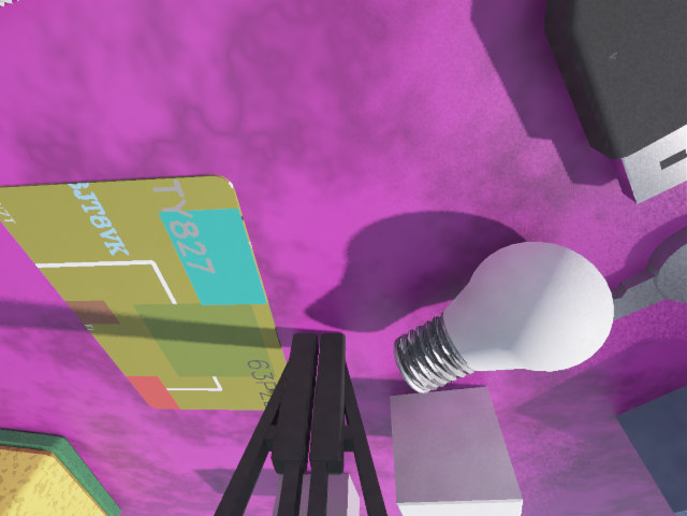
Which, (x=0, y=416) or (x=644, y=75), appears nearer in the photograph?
(x=644, y=75)

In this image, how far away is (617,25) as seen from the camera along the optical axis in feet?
0.134

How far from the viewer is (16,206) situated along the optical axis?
0.070m

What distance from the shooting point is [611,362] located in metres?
0.092

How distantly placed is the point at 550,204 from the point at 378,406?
0.082 meters

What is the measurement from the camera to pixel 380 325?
8.8 cm

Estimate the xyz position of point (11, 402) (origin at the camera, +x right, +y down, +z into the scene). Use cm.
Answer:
(-12.4, 5.4, 12.4)

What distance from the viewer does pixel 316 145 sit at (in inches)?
2.36

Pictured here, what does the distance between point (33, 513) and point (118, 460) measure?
0.098 ft

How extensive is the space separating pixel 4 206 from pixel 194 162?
0.045 m

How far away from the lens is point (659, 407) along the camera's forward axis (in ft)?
0.327

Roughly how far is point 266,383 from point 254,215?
0.200 ft

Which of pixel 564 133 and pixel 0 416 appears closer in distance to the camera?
pixel 564 133

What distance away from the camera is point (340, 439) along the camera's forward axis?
67 millimetres

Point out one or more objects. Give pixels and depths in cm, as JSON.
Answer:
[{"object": "key", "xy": [656, 277], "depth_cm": 7.0}, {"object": "bulb", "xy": [512, 318], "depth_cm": 5.6}, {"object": "card", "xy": [158, 283], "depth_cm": 8.2}, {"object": "block", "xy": [451, 456], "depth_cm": 8.9}, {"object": "plug", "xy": [627, 84], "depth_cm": 4.4}, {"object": "sponge", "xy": [47, 478], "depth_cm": 13.2}]

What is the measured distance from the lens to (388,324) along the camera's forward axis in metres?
0.088

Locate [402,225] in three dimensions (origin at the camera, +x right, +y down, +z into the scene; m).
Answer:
(0.012, -0.007, 0.069)
